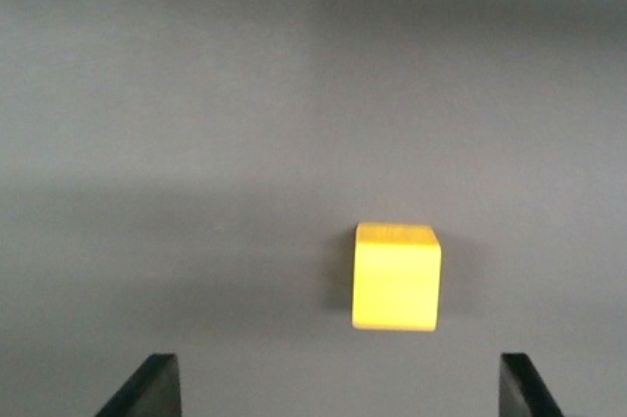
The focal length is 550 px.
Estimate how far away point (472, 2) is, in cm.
34.7
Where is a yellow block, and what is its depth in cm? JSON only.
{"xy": [396, 255], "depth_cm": 32.1}
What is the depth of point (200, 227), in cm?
36.3
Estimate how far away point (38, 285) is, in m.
0.37
